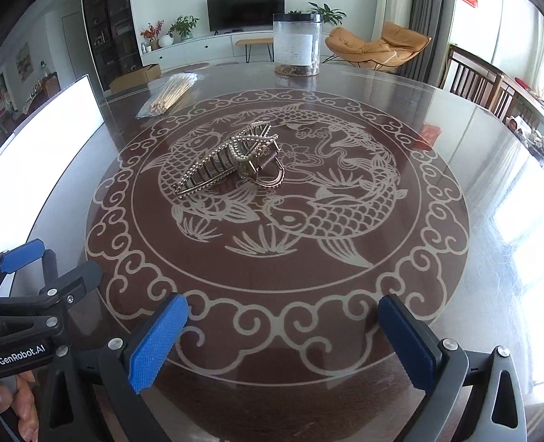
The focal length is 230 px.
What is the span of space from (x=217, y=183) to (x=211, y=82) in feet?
0.876

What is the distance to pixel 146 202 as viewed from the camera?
159 millimetres

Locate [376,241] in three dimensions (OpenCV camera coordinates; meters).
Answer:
(0.066, 0.012, 0.131)

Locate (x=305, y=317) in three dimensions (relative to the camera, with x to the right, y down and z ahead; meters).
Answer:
(0.017, 0.049, 0.106)

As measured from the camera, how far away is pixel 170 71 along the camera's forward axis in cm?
210.6

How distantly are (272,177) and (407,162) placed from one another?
0.424ft

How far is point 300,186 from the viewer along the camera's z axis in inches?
6.34

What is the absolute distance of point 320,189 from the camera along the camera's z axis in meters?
0.158

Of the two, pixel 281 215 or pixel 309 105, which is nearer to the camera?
pixel 281 215

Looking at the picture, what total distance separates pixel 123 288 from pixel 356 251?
0.485 ft

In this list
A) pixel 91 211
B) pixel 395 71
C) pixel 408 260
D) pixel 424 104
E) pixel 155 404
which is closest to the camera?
pixel 155 404

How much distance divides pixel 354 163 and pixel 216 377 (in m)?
0.181

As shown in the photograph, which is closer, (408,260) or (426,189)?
(408,260)

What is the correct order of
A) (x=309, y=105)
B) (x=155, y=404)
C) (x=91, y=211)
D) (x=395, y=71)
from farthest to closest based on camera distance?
(x=395, y=71) > (x=309, y=105) > (x=91, y=211) > (x=155, y=404)

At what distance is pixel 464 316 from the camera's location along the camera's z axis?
0.307ft

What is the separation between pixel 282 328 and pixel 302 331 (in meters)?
0.010

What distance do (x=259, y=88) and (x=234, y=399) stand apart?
0.347 m

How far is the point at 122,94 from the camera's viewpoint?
1.260 feet

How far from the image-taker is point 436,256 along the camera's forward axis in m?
0.121

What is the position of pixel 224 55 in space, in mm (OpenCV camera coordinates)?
(-572, -1920, 2055)

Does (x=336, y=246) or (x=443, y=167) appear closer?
(x=336, y=246)

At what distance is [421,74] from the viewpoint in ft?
5.166

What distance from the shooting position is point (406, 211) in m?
0.145
